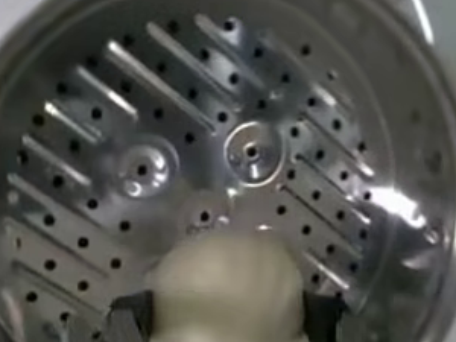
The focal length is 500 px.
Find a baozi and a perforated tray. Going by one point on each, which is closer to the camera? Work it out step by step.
Baozi: pixel (225, 292), depth ≈ 21.8 cm
Perforated tray: pixel (171, 163), depth ≈ 30.3 cm
Comparison: 21.8 < 30.3
Answer: baozi
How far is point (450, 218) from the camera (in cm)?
30.1
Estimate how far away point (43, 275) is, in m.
0.296
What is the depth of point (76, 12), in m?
0.251
